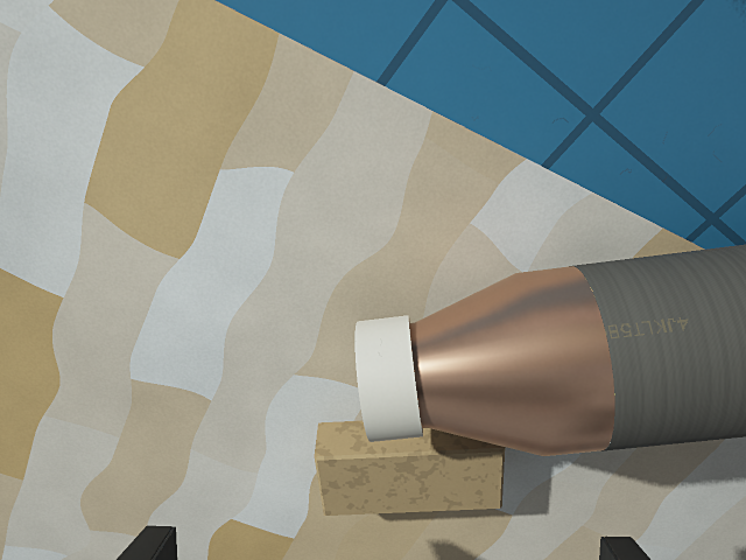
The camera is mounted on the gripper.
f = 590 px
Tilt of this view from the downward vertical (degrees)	29
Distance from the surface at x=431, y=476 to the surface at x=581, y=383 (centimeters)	6.8
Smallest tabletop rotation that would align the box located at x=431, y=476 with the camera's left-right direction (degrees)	4
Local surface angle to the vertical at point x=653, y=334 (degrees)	43
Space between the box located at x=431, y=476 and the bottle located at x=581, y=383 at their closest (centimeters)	1.5
